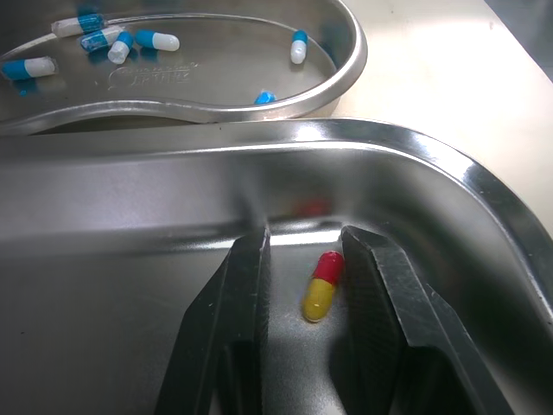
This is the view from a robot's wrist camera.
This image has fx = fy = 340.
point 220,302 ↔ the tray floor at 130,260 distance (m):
0.050
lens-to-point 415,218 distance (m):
0.099
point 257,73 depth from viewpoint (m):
0.158
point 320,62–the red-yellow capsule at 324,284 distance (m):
0.106
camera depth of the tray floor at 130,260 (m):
0.104
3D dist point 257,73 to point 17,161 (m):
0.102
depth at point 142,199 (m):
0.101
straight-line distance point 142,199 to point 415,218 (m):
0.081
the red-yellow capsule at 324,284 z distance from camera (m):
0.097
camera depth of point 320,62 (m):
0.154
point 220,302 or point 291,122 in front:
point 220,302
